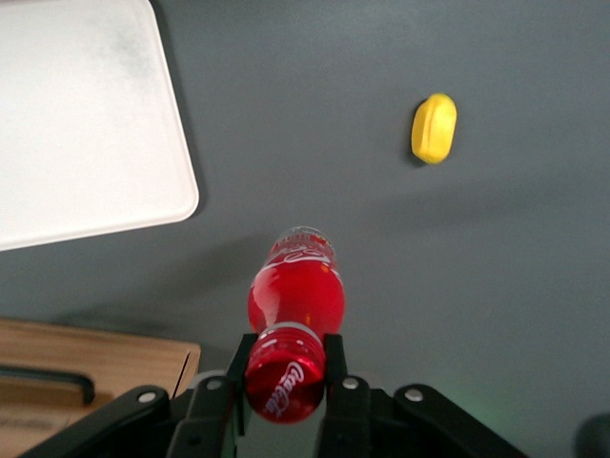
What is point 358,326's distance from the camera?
0.56 m

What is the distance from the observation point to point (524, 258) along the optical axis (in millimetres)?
551

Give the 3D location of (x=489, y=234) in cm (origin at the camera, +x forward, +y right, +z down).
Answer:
(53.1, 26.1, 0.7)

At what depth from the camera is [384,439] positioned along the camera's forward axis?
9.7cm

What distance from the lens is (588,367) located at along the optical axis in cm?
63.9

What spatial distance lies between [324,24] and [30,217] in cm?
42.6

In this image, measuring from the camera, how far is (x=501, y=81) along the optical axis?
1.519 ft

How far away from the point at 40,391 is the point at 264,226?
30.5cm

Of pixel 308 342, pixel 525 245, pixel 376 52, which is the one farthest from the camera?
pixel 525 245

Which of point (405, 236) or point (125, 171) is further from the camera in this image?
point (405, 236)

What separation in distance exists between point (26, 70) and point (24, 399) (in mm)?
354

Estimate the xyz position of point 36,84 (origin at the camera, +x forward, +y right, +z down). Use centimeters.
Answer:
(40.6, -30.5, -16.2)

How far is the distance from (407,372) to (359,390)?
1.791 ft

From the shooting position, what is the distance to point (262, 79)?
43.1 cm

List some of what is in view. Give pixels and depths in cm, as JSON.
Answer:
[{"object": "bottle", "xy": [294, 296], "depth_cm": 17.0}]

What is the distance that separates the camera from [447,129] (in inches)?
16.84

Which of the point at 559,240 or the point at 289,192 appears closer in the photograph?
the point at 289,192

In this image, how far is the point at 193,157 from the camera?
1.479 feet
